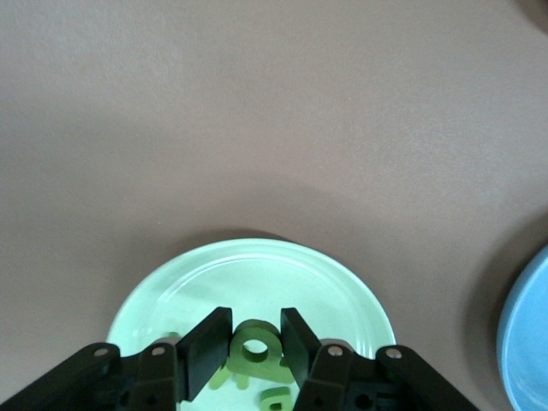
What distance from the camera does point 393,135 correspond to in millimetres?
223

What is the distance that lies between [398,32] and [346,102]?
0.178 feet

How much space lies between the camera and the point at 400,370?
0.333 ft

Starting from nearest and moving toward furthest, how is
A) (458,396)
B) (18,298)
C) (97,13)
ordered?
(458,396)
(97,13)
(18,298)

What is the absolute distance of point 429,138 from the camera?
22.5 cm

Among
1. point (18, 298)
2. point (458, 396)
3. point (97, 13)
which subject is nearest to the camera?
point (458, 396)

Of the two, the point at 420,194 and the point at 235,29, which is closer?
the point at 235,29

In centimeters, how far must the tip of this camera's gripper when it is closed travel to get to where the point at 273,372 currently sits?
2.0

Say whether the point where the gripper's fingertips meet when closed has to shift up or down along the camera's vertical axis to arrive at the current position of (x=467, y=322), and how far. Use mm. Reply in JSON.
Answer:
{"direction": "down", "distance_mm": 24}

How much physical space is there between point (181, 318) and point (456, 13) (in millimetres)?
275

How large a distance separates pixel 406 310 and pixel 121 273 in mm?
209

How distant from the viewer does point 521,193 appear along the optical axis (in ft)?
0.77

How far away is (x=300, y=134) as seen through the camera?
0.725 feet

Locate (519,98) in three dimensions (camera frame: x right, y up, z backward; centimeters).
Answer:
(16.4, 7.5, -22.2)

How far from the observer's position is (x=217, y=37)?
20.8 cm

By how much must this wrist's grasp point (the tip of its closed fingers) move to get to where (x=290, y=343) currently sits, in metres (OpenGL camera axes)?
(0.016, 0.008, 0.031)

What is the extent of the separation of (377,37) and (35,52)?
21.5 centimetres

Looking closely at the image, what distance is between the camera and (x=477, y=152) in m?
0.23

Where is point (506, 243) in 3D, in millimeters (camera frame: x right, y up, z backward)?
(168, -25, -241)

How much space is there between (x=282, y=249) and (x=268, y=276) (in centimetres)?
2.9

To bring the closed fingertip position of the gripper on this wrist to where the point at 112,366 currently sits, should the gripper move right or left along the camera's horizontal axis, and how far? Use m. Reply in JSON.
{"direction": "left", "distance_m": 0.042}

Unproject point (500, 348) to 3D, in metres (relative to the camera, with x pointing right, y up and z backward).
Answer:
(0.161, -0.101, -0.237)

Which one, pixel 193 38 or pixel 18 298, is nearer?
pixel 193 38

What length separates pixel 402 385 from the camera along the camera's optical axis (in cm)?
9.7

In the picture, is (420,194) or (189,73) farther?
(420,194)

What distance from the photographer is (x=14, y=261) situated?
0.23m

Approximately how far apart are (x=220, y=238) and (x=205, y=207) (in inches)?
0.93
